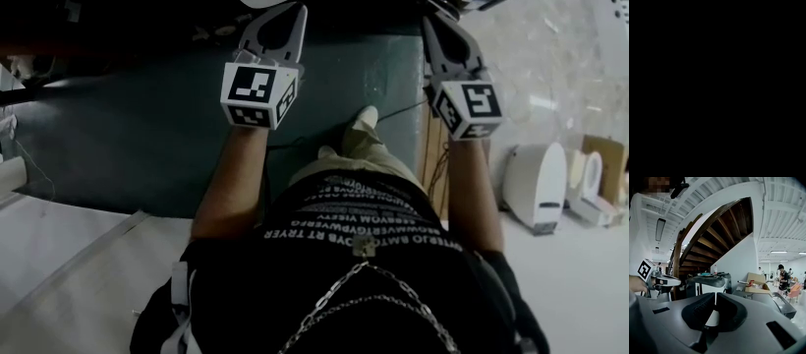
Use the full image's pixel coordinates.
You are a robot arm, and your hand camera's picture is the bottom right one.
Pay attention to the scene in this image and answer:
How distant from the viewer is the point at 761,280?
1.247 meters

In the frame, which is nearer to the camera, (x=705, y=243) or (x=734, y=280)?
(x=705, y=243)

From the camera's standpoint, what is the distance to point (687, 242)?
1295mm

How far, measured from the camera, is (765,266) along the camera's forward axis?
15.439ft

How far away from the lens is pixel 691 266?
1.705 metres

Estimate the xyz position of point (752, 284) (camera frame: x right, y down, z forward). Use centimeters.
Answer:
(77.2, 41.2, 98.3)

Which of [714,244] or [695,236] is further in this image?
[714,244]

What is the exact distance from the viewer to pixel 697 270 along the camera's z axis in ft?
5.477

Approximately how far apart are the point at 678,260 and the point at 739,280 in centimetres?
199.7

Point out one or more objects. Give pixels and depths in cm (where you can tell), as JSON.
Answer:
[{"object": "bottle", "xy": [715, 268], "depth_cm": 104.0}, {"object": "open cardboard box", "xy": [755, 280], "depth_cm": 132.1}, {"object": "wooden stair", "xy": [721, 235], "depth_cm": 128.3}, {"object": "machine", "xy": [707, 282], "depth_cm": 70.4}, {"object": "person", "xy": [783, 277]}]

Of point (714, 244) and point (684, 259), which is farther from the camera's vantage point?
point (714, 244)

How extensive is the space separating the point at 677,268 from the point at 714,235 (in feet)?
4.075

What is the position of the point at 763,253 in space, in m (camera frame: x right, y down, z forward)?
(3.728, -1.003, 3.362)

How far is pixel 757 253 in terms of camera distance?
5.865 ft

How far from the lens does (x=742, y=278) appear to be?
1.665 metres

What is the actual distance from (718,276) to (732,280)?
1.096m

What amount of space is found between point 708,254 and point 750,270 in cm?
144.4

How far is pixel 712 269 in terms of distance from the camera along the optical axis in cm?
224.5
